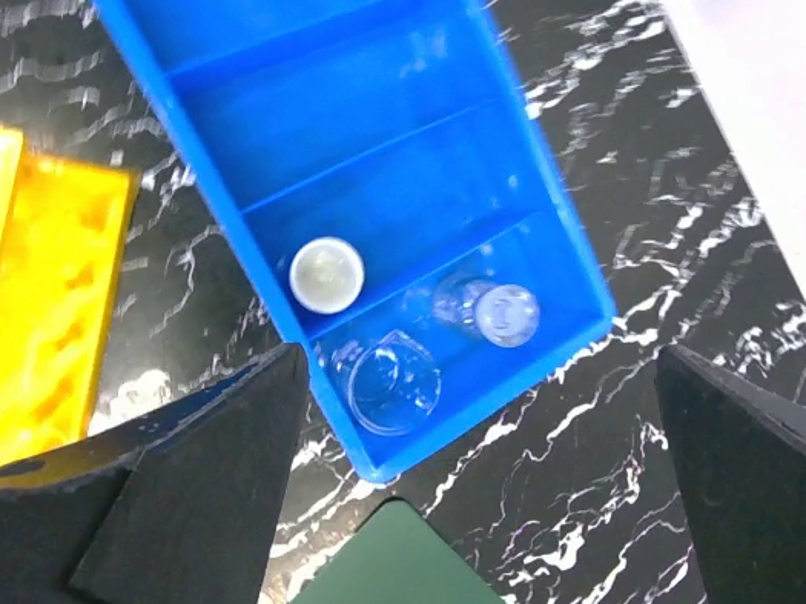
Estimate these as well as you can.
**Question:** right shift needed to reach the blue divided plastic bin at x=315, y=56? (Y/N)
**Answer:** N

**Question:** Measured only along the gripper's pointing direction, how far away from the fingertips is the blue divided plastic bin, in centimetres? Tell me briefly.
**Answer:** About 29.2 centimeters, forward only.

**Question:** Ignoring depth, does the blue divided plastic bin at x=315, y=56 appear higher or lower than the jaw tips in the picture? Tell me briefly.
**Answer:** The blue divided plastic bin at x=315, y=56 is higher in the picture.

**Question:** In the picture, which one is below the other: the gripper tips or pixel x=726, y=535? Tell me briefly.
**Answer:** Pixel x=726, y=535 appears below the gripper tips in the picture.

